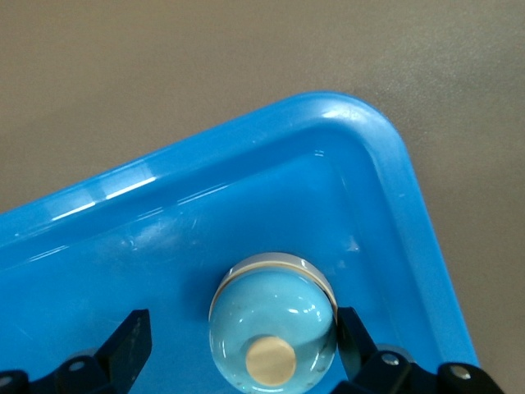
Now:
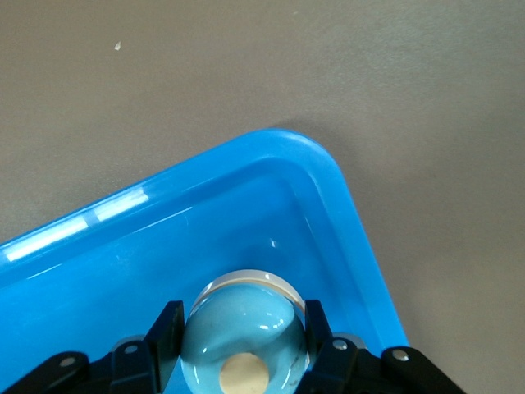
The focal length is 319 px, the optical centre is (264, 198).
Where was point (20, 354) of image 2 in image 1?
[31, 338]
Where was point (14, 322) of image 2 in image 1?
[28, 300]
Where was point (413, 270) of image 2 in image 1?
[499, 275]
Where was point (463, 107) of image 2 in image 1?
out of view
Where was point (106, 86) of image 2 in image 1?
[158, 38]
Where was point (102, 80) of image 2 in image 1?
[154, 31]
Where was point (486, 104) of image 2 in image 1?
out of view
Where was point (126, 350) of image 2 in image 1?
on the gripper
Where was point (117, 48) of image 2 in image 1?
out of view
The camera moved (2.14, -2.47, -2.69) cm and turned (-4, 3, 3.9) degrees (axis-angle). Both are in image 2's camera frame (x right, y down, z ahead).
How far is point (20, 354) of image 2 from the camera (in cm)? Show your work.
Match in image 1: (31, 338)
Lens distortion: small
Without the rotation = (31, 338) rotated by (4, -3, -3.9) degrees = (22, 333)
Shift in y = 333 − 354 = -21 px
Pixels from centre = 333 − 198 = 135 px
Depth = (focal length × move down − pixels from centre × move ahead) / shift = (319 × (-2.47) − 135 × (-2.69)) / (-21) = (-787.93 − (-363.15)) / (-21) = -424.78 / (-21) = 20.2 cm
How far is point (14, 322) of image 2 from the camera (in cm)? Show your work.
Match in image 1: (28, 300)
Lens distortion: small
Without the rotation = (28, 300) rotated by (4, -3, -3.9) degrees = (14, 296)
Shift in y = 296 − 322 = -26 px
Pixels from centre = 296 − 198 = 98 px
Depth = (focal length × move down − pixels from centre × move ahead) / shift = (319 × (-2.47) − 98 × (-2.69)) / (-26) = (-787.93 − (-263.62)) / (-26) = -524.31 / (-26) = 20.2 cm
